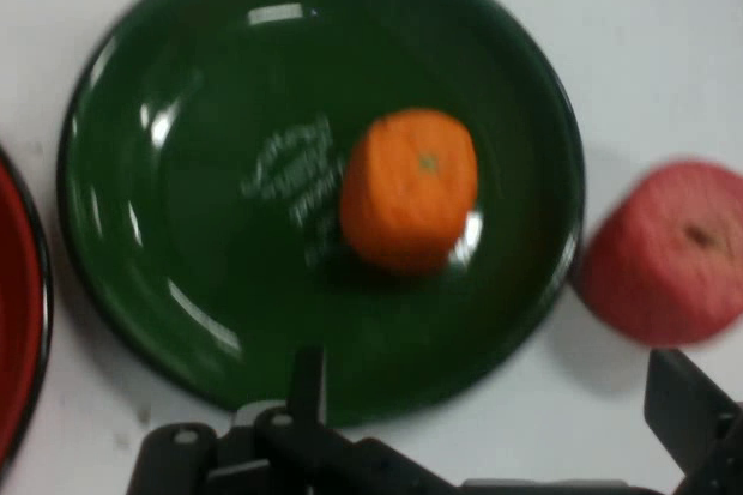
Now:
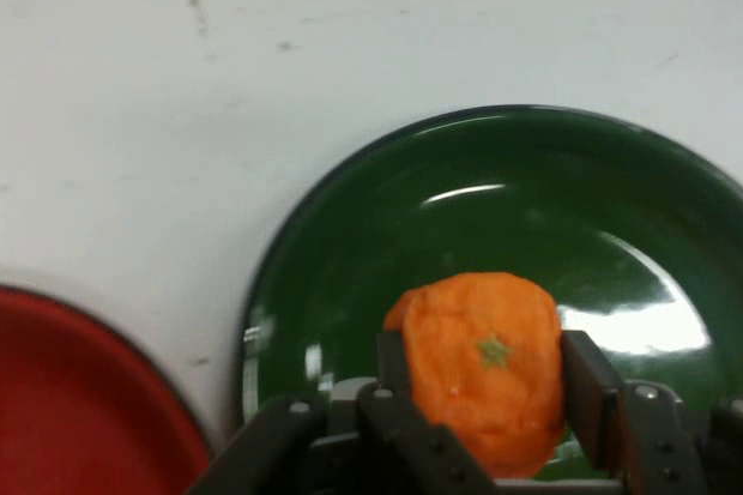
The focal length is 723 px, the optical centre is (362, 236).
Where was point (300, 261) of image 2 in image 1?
[126, 55]
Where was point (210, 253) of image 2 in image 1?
[48, 53]
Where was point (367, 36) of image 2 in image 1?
out of view
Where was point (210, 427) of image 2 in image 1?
[38, 202]
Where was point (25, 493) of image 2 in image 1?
out of view
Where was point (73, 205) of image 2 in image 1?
out of view
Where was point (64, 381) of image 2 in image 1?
out of view
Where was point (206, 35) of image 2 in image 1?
out of view
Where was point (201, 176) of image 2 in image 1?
out of view
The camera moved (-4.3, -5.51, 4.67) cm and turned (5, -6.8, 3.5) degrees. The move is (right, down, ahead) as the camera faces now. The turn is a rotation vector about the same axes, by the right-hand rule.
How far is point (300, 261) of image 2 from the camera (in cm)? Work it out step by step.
Match in image 1: (126, 55)
Lens distortion: small
Without the rotation = (126, 55) rotated by (-5, 6.8, -3.5) degrees = (213, 137)
Parallax in y = 137 − 261 = -124 px
Pixels from centre = 137 − 236 = -99 px
Depth = (focal length × move down − pixels from centre × move ahead) / parallax = (723 × (-5.51) − (-99) × 4.67) / (-124) = (-3983.73 − (-462.33)) / (-124) = -3521.4 / (-124) = 28.4 cm
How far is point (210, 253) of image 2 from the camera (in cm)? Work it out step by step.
Match in image 1: (48, 53)
Lens distortion: small
Without the rotation = (48, 53) rotated by (-5, 6.8, -3.5) degrees = (142, 141)
Parallax in y = 141 − 253 = -112 px
Pixels from centre = 141 − 236 = -95 px
Depth = (focal length × move down − pixels from centre × move ahead) / parallax = (723 × (-5.51) − (-95) × 4.67) / (-112) = (-3983.73 − (-443.65)) / (-112) = -3540.08 / (-112) = 31.6 cm
